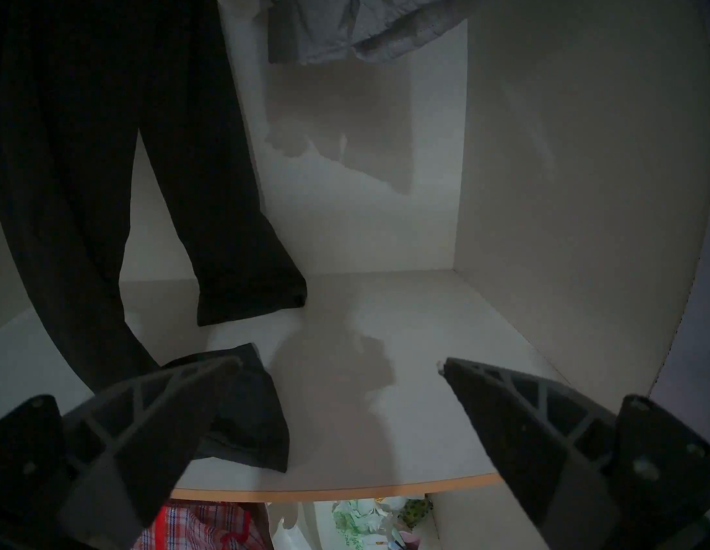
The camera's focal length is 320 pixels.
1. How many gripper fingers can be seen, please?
Two gripper fingers
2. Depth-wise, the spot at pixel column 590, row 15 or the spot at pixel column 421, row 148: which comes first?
spot at pixel column 590, row 15
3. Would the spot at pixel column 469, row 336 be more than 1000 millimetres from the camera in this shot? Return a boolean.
false
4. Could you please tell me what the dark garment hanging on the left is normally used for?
Wearing on the legs
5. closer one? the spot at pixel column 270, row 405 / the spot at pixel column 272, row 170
spot at pixel column 270, row 405
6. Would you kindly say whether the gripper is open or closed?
The gripper is open.
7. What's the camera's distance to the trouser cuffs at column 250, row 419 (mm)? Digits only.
318
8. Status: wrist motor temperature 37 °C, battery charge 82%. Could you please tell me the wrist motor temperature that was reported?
37 °C
